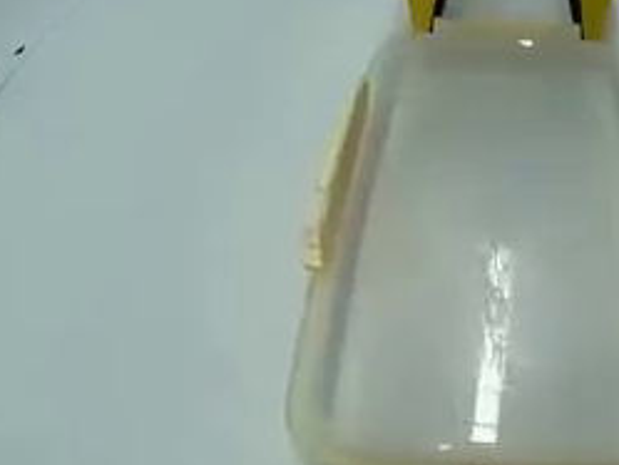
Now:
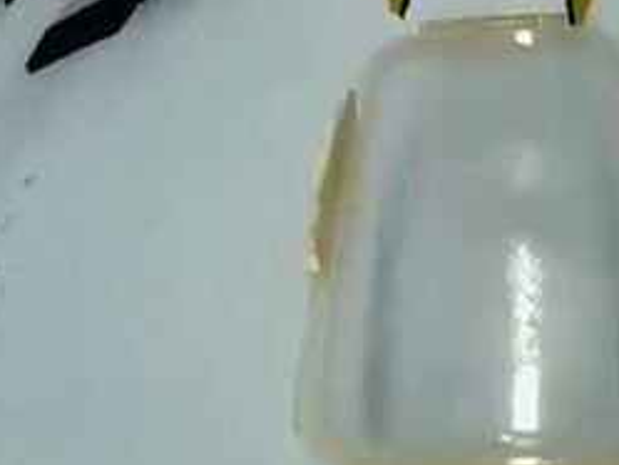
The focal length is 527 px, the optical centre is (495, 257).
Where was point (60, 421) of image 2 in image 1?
[154, 2]
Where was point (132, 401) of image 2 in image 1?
out of view
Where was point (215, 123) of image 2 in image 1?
out of view
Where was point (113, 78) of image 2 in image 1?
out of view
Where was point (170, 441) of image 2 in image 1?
out of view
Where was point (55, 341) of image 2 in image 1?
out of view
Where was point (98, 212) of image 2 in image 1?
out of view
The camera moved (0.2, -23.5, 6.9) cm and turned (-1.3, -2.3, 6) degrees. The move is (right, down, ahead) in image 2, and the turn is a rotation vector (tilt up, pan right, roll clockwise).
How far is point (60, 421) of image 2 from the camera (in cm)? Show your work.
Match in image 1: (154, 2)
Lens distortion: too large to triangulate
Depth ≈ 19.7 cm
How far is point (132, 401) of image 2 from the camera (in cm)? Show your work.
Match in image 1: out of view, so can't triangulate
Depth ≈ 20.3 cm
